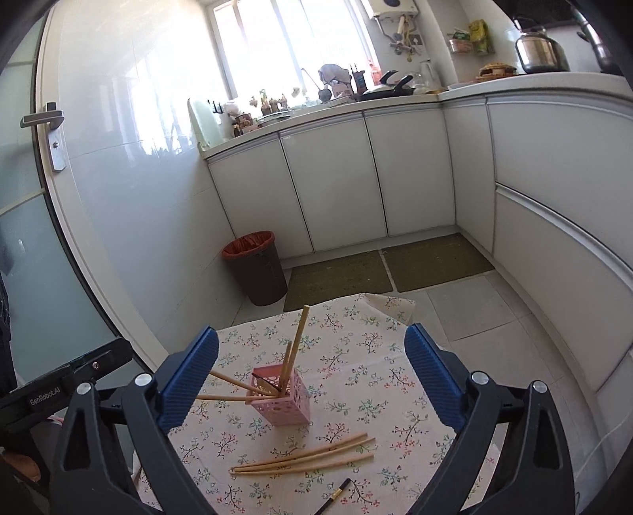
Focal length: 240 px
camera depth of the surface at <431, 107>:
0.877 m.
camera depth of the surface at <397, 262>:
1.167 m.
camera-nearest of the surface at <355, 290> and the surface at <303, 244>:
The surface at <355, 290>.
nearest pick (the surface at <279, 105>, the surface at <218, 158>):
The surface at <218, 158>.
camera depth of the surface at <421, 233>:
1.230 m.
